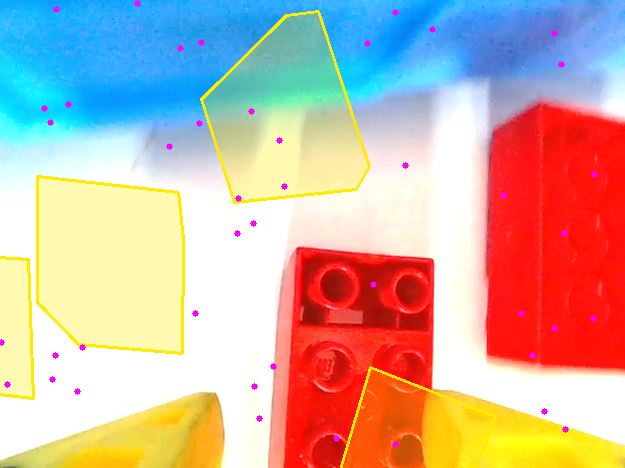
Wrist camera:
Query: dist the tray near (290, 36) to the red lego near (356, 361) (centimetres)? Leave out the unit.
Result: 6.5
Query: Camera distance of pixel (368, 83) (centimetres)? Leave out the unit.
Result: 9.2
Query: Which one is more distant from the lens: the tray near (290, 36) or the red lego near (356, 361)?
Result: red lego
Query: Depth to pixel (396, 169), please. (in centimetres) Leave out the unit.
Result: 12.6
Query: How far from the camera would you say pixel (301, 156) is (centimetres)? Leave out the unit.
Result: 12.0
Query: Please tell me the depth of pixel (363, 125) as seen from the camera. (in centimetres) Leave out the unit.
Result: 12.6
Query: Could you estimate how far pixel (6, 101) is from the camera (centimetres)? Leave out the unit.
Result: 7.0
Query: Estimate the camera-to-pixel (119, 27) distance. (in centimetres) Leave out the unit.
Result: 6.3
